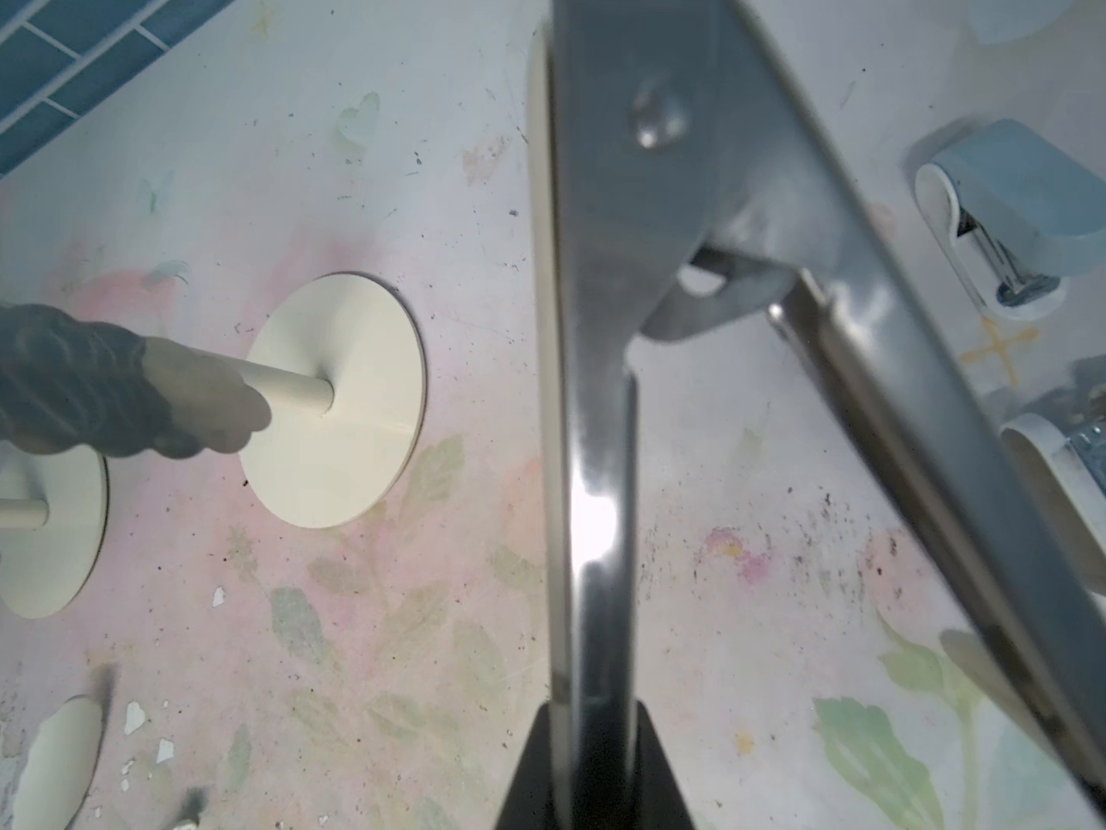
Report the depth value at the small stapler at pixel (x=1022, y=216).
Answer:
about 16.4 cm
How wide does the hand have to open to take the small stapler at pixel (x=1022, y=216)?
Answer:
about 6.0 cm
